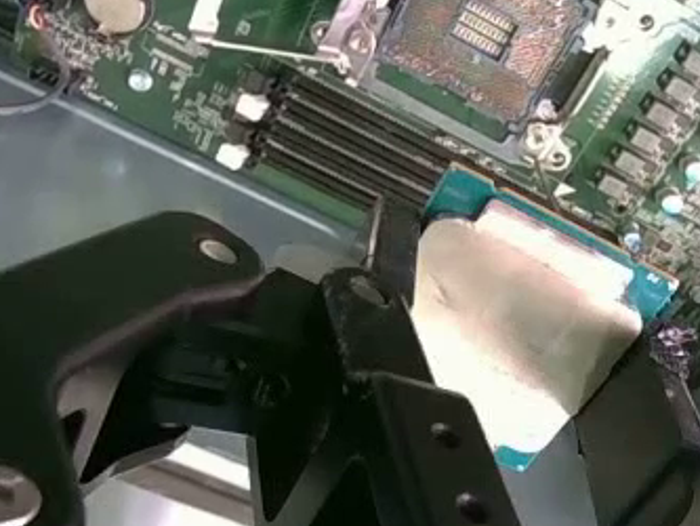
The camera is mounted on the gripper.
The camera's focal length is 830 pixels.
Query: I'd like the distance from the camera to the spot at 295,470.
1) 18.8 cm 2) 10.4 cm 3) 5.7 cm
Result: 2
Query: Which is the closer of the two, the spot at 194,459 or the spot at 261,106?
1) the spot at 194,459 2) the spot at 261,106
Result: 1
Query: is the spot at 581,249 nearer to camera compared to the spot at 202,74
1) Yes 2) No
Result: 1
Query: How far away does the spot at 503,7 sit from the point where this was shot?
1) 16.8 cm 2) 28.2 cm
Result: 2
Query: What distance separates the spot at 581,249 from the spot at 261,106?
1) 34.2 cm 2) 66.6 cm 3) 17.6 cm
Result: 3
Query: What distance is the spot at 253,47 from the camera at?
1) 20.9 cm 2) 30.4 cm
Result: 2
